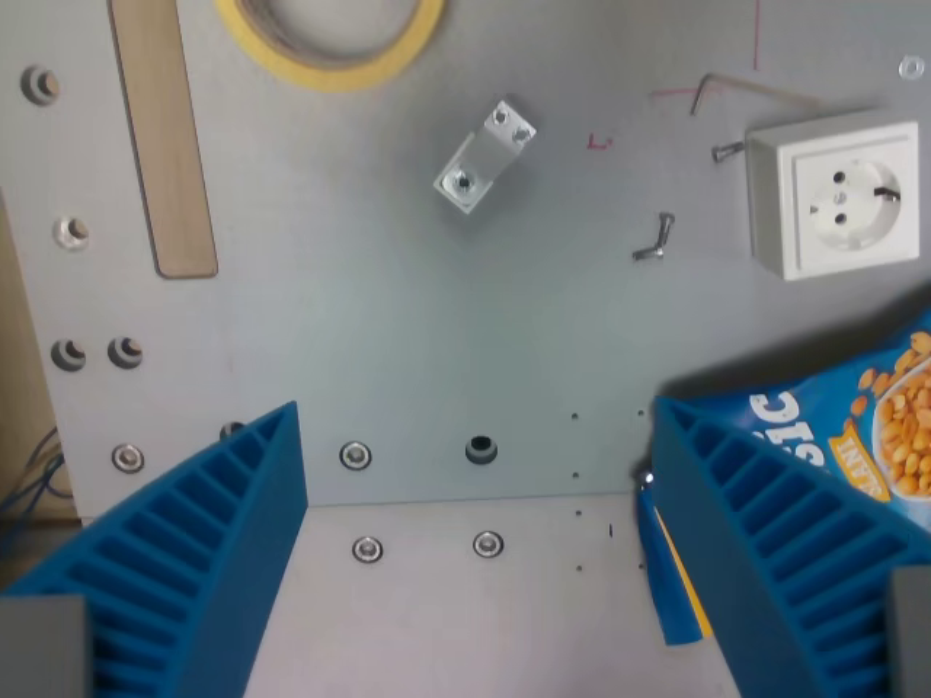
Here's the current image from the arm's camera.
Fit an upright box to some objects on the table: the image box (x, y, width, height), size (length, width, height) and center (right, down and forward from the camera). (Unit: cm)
white power socket: [746, 112, 173, 169]; [6.5, 6.4, 4.8]; [16.8, -7.3, 41.0] cm
metal bracket: [433, 100, 104, 114]; [5.1, 2.2, 3.1]; [0.9, -9.1, 41.5] cm

